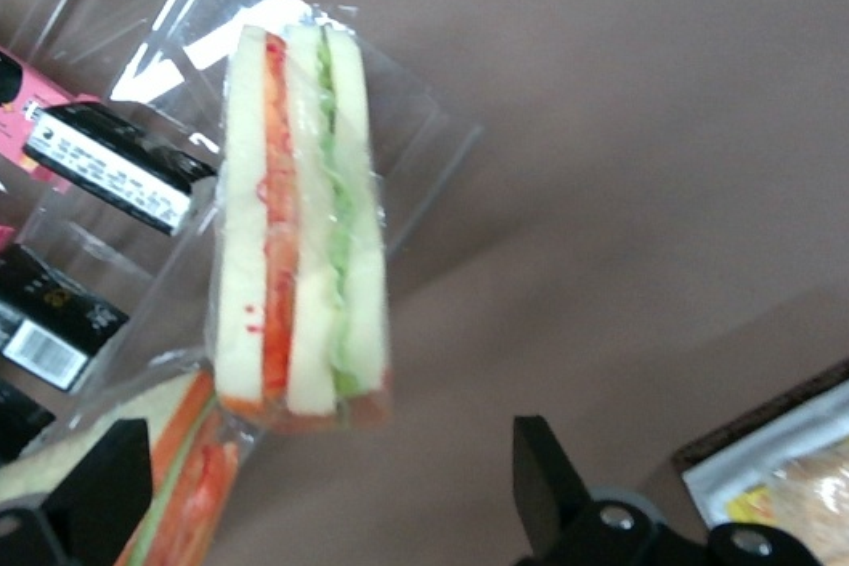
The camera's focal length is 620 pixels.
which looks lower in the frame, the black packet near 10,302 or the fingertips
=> the fingertips
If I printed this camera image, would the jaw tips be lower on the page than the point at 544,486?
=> no
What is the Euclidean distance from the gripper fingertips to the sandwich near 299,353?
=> 2 centimeters
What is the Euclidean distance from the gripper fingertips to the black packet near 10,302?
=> 20 centimeters
